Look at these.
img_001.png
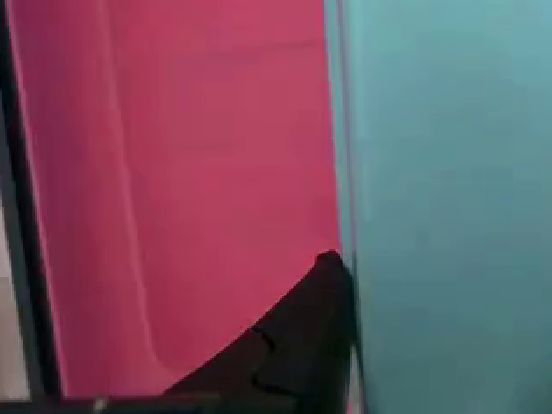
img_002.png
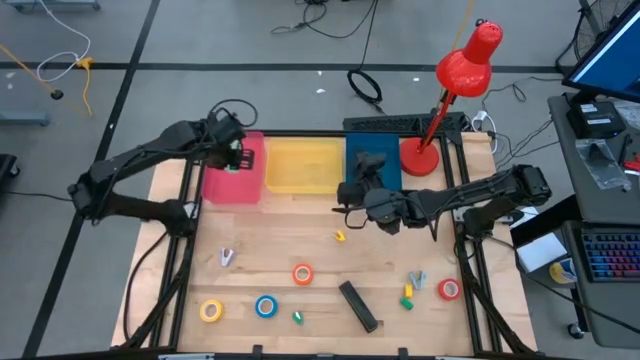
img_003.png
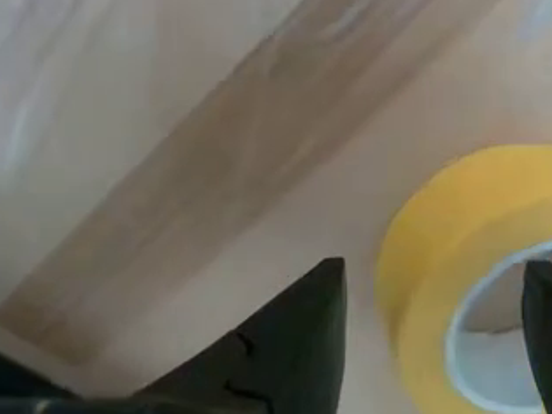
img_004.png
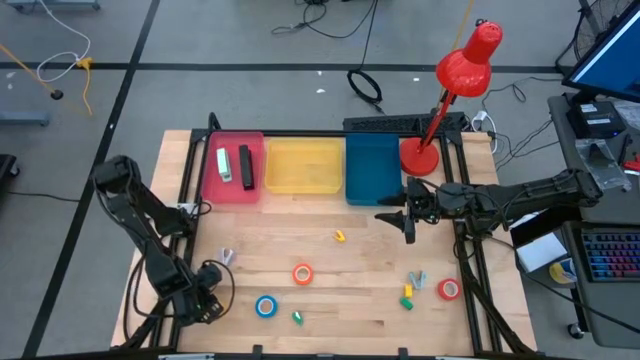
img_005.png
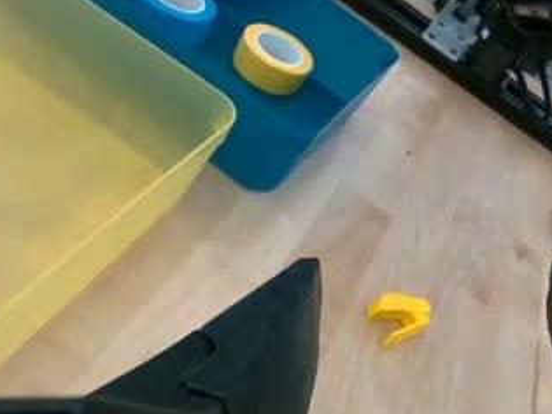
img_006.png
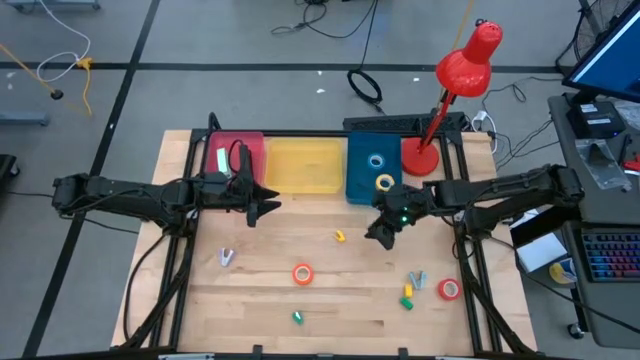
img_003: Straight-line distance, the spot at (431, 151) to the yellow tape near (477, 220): 0.024 meters.
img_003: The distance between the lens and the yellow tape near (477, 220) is 0.099 meters.
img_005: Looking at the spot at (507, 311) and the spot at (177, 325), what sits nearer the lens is the spot at (177, 325).
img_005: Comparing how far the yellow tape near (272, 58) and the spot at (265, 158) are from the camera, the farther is the yellow tape near (272, 58).
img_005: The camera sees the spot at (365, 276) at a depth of 0.376 meters.
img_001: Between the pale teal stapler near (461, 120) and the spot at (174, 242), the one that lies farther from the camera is the spot at (174, 242).
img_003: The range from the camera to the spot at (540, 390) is 0.091 meters.
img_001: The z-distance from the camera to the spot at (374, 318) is 0.076 meters.
